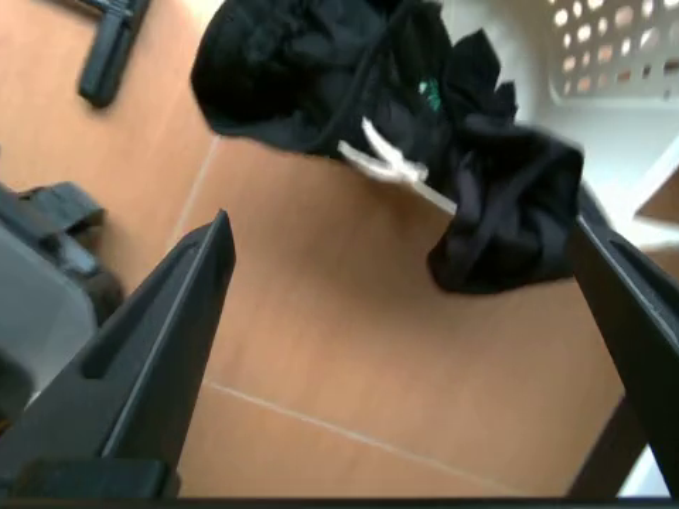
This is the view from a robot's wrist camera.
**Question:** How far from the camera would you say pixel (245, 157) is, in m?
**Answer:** 0.669 meters

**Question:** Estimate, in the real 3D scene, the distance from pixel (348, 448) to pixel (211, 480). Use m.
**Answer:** 0.231 meters

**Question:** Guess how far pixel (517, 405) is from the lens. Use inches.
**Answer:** 30.5 inches

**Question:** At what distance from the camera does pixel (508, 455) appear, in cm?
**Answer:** 78.0 centimeters

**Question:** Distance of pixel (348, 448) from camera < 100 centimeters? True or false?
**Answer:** True

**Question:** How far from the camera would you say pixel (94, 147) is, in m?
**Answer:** 0.657 meters

